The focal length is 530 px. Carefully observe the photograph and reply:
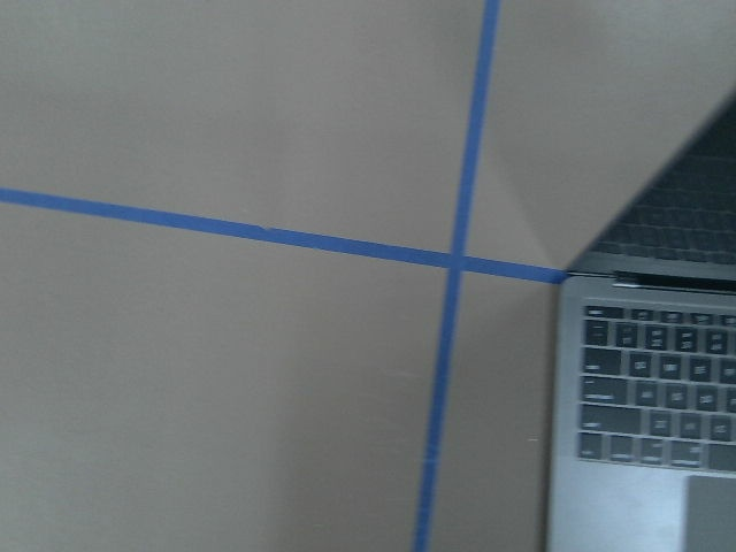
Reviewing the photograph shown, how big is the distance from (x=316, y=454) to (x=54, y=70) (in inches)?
13.25

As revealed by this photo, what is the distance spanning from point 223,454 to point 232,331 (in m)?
0.088

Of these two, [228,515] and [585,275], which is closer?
[585,275]

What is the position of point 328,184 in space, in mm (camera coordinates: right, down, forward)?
(-28, -65, 372)

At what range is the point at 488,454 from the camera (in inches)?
14.30

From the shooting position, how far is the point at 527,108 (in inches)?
14.19

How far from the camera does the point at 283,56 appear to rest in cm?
37.4

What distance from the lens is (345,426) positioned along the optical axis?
14.64 inches

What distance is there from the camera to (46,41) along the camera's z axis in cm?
38.8

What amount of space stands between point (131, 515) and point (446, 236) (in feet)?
0.990

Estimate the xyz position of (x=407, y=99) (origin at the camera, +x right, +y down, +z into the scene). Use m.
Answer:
(0.027, -0.123, 0.367)

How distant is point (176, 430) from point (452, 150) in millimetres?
277

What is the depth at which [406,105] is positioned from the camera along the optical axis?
36.7 cm

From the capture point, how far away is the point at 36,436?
39.1 centimetres

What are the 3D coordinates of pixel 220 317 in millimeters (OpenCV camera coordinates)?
(-105, 28, 379)

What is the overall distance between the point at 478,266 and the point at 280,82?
0.189 m

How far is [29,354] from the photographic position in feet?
1.283

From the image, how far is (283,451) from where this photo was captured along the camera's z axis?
37.6 centimetres

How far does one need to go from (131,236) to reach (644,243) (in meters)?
0.353
